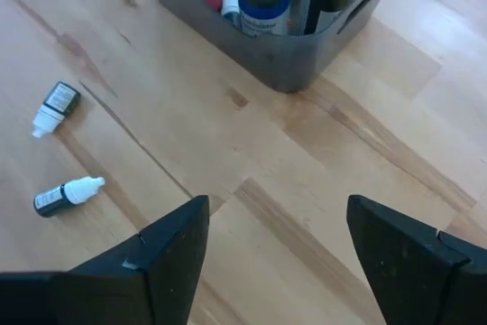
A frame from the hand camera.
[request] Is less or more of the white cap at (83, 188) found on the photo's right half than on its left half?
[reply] less
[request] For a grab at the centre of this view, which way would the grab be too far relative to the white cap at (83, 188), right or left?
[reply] right
